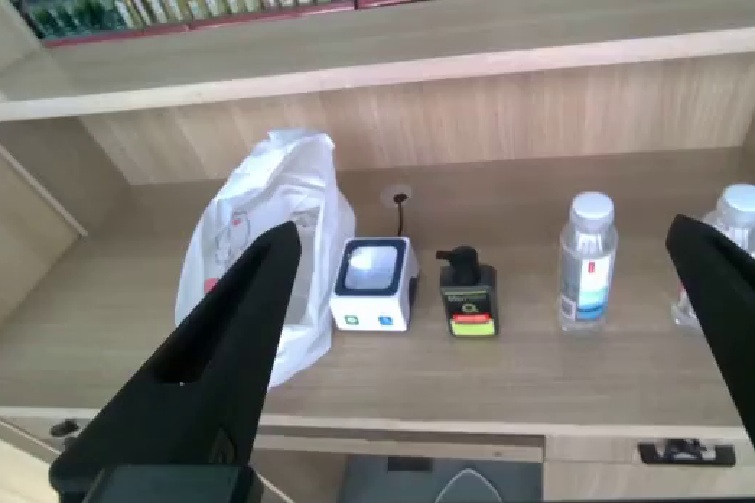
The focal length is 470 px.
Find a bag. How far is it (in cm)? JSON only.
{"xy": [280, 190], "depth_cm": 72.4}
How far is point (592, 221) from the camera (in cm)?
43.4
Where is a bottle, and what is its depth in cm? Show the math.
Location: (588, 233)
Endpoints: (560, 261), (612, 264)
Apparent size = sqrt((612 - 560)^2 + (264 - 261)^2) = 52 px
Physical size ≈ 5.1 cm
Depth = focal length * physical size / apparent size = 470 * 5.1 / 52 = 46.1 cm
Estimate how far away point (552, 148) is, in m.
0.79
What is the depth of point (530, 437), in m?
0.58
